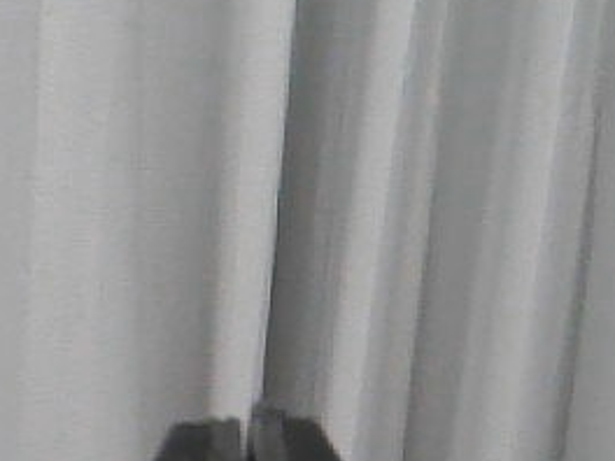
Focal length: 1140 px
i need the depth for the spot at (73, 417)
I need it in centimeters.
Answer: approximately 65 centimetres
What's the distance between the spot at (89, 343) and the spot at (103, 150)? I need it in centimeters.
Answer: approximately 11 centimetres
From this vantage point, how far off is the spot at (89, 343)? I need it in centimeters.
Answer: approximately 65 centimetres
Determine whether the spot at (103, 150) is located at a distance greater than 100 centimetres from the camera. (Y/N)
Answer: N
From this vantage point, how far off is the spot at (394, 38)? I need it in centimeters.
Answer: approximately 70 centimetres
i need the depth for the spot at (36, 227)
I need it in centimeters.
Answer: approximately 65 centimetres
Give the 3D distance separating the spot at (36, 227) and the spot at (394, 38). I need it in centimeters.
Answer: approximately 24 centimetres
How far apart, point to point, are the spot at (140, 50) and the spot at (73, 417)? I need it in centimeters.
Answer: approximately 22 centimetres
